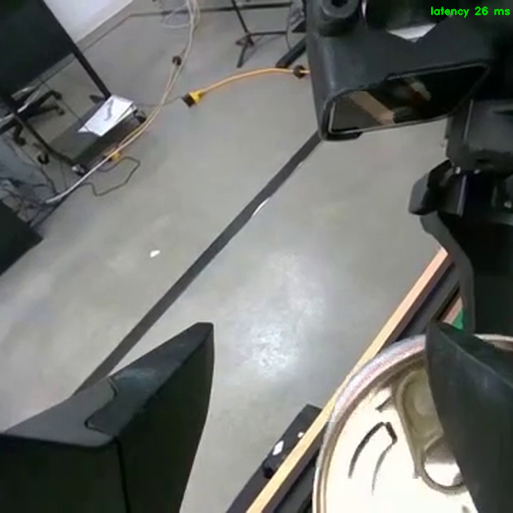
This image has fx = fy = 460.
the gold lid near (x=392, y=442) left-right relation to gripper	right
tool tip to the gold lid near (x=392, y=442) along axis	3.3 cm
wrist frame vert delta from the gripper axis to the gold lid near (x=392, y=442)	5.9 cm down
